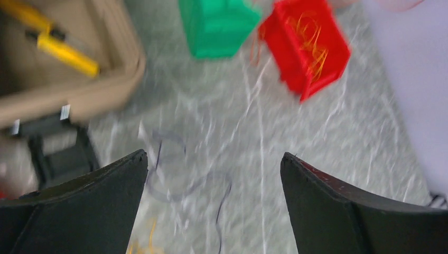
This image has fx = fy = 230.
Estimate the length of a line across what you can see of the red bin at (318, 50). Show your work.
Real span ~ 12.8 cm
Edges: (275, 59), (337, 26)
Apparent span = sqrt((337 - 275)**2 + (59 - 26)**2) = 70 px
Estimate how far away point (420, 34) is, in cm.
51.9
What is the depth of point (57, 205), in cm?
6.8
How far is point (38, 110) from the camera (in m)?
0.170
